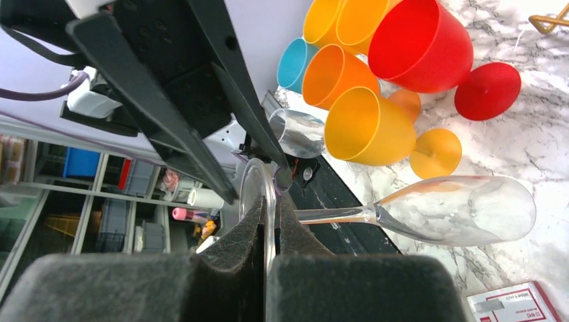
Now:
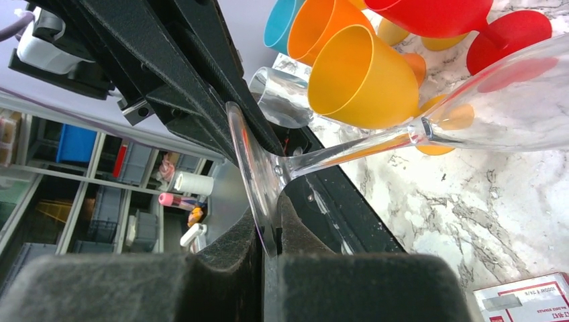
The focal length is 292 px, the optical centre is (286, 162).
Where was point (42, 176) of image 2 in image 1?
[49, 191]
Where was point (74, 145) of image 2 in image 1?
[79, 162]
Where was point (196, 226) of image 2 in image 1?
[211, 239]
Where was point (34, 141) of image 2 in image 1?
[40, 157]
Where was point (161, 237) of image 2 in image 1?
[168, 246]
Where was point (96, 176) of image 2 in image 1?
[101, 189]
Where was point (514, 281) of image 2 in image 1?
[499, 288]
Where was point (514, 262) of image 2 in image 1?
[498, 272]
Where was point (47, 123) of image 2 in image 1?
hidden
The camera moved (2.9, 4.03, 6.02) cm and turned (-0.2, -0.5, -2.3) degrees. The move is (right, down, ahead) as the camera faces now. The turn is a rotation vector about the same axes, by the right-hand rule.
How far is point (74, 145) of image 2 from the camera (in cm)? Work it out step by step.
Match in image 1: (79, 162)
Lens distortion: small
Corrected for the turn = (79, 162) rotated by (0.2, 0.5, 2.3) degrees = (83, 153)
Disparity in x = 83 - 74 = 9 px, too small to triangulate
Estimated depth ≈ 212.4 cm
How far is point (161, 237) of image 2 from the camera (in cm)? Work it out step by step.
Match in image 1: (168, 246)
Lens distortion: small
Corrected for the turn = (168, 246) rotated by (0.2, 0.5, 2.3) degrees = (168, 240)
Disparity in x = 168 - 161 = 7 px, too small to triangulate
Estimated depth ≈ 234.1 cm
